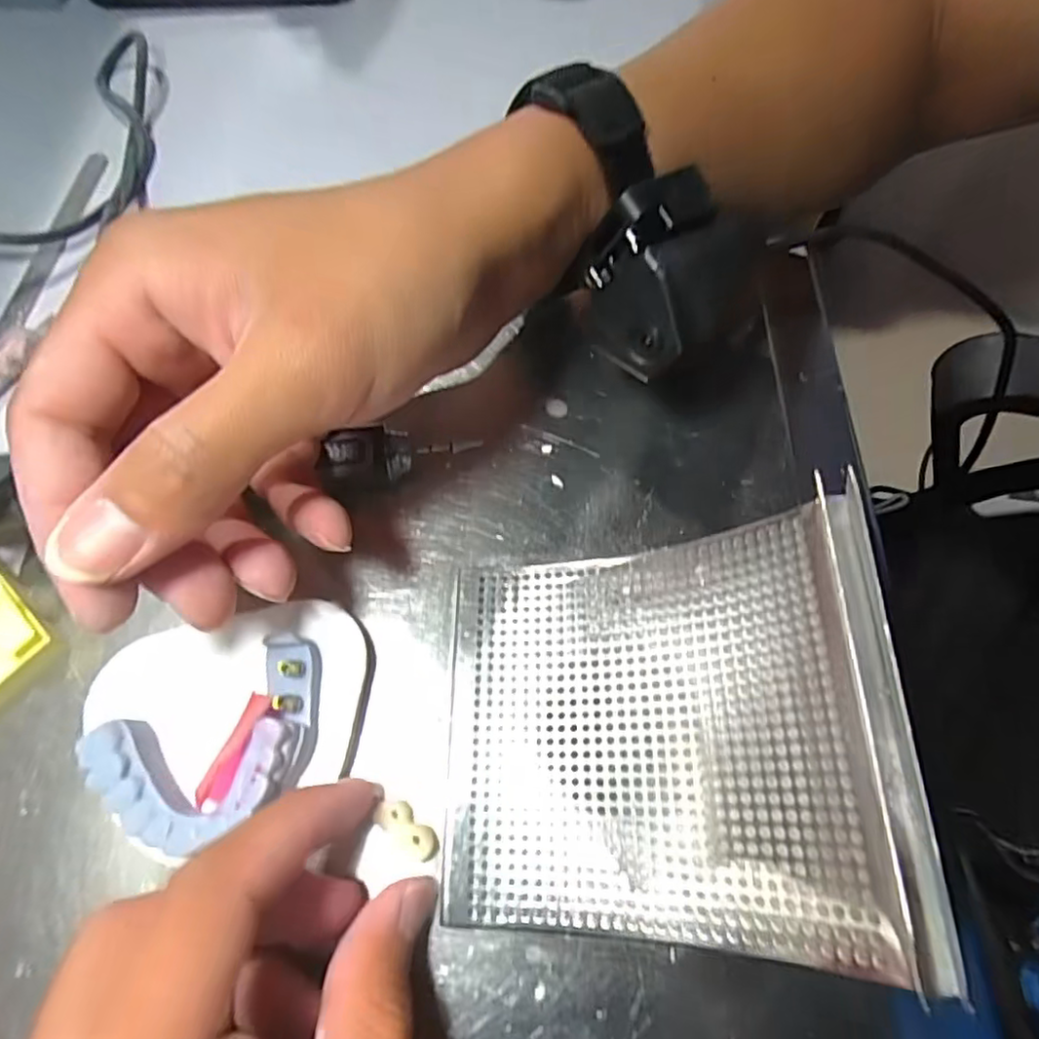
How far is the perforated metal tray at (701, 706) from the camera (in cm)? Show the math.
Opposite edges: (851, 470), (854, 979)
Real size ≈ 13.4 cm
Size in pixels = sqrt((854 - 851)^2 + (979 - 470)^2) = 509 px
Focal length ≈ 630 px
Depth = focal length * real size / size in pixels = 630 * 13.4 / 509 = 16.6 cm
